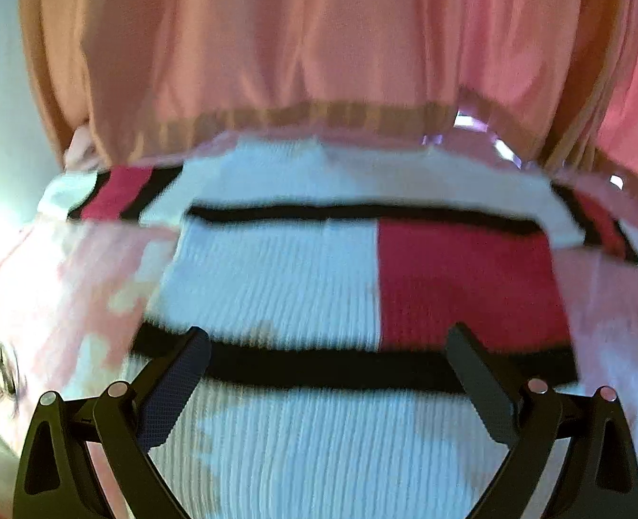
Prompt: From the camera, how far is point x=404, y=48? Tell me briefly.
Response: 36.6 cm.

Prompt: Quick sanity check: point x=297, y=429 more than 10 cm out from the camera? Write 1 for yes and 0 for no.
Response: 1

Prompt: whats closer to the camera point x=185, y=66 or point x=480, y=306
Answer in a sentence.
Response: Point x=480, y=306 is nearer the lens.

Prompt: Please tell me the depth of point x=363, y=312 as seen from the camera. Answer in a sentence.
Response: Its depth is about 25.0 cm.

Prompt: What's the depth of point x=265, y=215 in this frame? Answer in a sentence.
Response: Its depth is about 34.1 cm.

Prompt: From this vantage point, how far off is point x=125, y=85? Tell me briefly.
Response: Maybe 35.3 cm.

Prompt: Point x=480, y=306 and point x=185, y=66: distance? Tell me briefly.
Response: ~52.8 cm

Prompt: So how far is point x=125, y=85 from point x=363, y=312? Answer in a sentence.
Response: I'd say 51.6 cm.

